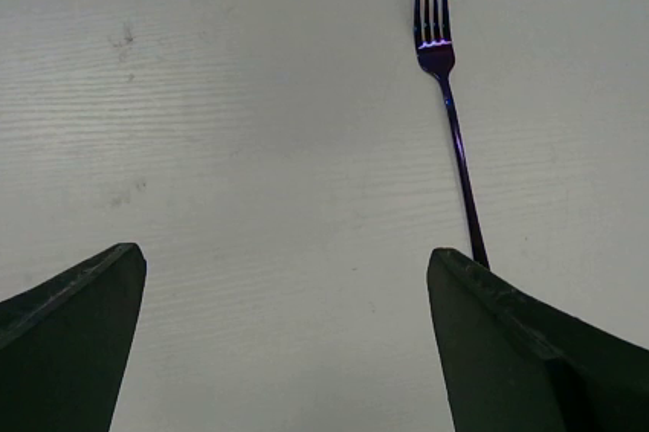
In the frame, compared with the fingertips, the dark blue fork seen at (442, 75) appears higher.
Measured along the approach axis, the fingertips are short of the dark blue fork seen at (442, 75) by 7.9 inches.
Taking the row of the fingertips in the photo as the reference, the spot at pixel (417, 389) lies below it.
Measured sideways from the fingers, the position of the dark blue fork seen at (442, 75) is 3.4 inches to the right.
